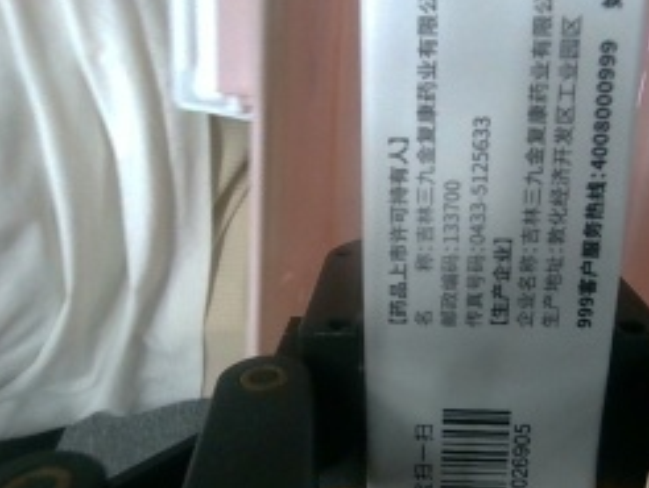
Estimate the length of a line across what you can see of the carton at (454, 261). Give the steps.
True size ≈ 3.0 cm
Endpoints: (362, 261), (618, 261)
Apparent size = 618 - 362 = 256 px
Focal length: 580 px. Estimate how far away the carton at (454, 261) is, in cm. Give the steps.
Distance from the camera = focal length × true size / apparent size = 580 × 3.0 / 256 = 6.8 cm
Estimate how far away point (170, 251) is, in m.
0.31
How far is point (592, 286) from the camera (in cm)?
6.8
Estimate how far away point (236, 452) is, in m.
0.06
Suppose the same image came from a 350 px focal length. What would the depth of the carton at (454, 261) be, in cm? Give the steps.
Distance from the camera = focal length × true size / apparent size = 350 × 3.0 / 256 = 4.1 cm
